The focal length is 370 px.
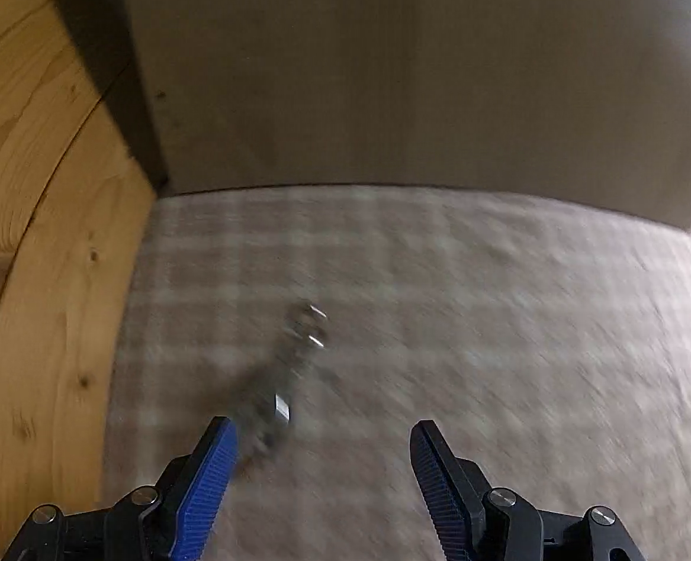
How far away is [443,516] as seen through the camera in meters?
0.075

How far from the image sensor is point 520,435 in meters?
0.251

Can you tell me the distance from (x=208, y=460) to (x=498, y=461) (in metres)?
0.238

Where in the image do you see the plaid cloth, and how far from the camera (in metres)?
[500,339], 0.291 metres

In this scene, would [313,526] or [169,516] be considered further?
[313,526]

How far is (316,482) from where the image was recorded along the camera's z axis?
231 millimetres

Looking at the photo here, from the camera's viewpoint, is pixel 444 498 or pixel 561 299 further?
pixel 561 299

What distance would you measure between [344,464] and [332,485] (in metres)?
0.018

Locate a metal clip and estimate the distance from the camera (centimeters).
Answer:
(283, 380), 26.8 centimeters

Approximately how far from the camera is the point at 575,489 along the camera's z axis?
0.741 feet

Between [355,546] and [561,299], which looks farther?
[561,299]

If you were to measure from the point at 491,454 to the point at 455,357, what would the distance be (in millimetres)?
84

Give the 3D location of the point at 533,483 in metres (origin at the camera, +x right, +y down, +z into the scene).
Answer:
(0.156, 0.156, 0.231)

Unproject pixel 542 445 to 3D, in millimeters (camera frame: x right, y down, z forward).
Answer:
(166, 130, 246)

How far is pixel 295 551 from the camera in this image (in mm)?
204

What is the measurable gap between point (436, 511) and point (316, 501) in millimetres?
178

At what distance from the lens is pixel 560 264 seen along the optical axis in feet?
1.096

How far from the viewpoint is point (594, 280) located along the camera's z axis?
32.8 cm

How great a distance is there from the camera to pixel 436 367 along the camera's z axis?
278 mm
